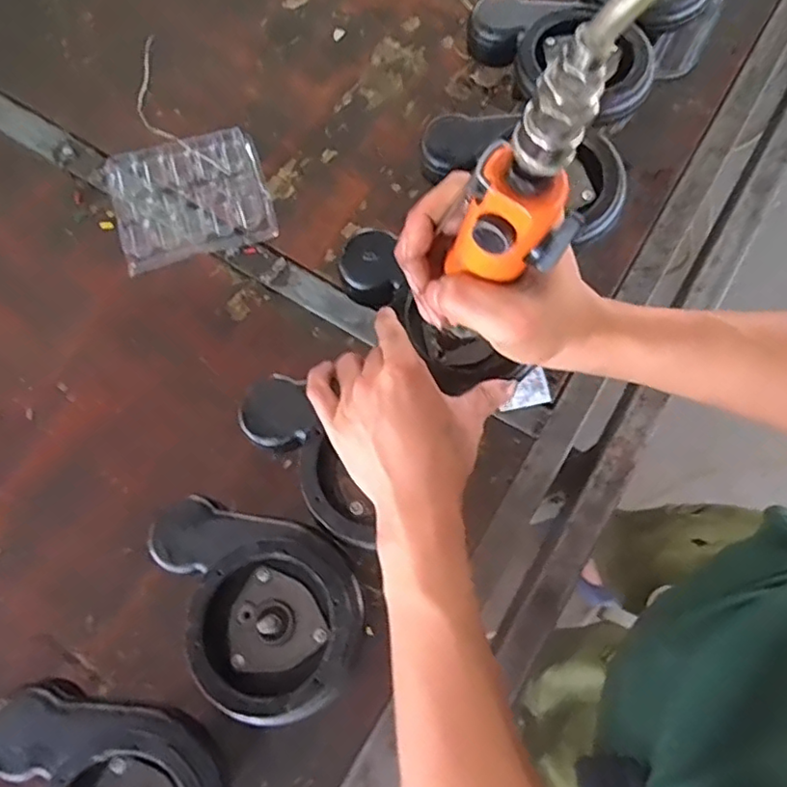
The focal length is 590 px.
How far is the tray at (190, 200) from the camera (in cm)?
67.9
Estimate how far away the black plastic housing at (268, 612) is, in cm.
40.4
